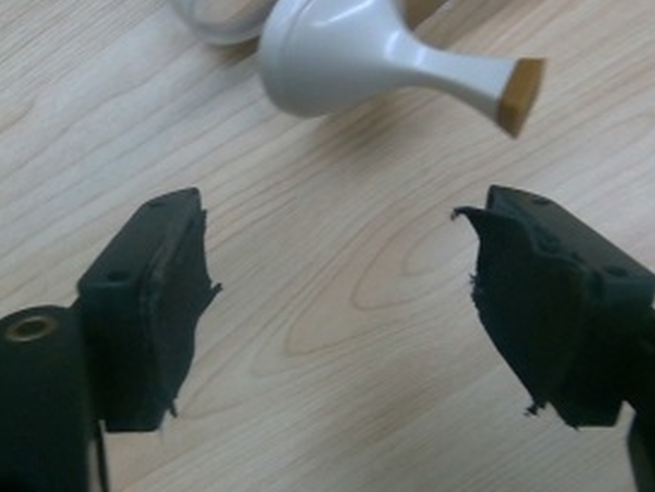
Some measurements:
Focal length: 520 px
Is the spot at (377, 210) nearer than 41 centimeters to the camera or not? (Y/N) Y
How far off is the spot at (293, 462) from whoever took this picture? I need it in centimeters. 19 centimeters
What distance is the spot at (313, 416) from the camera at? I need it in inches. 8 inches
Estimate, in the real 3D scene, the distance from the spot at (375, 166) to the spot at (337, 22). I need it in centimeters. 6 centimeters
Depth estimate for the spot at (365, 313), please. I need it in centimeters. 19 centimeters
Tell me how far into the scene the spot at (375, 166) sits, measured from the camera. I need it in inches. 7 inches
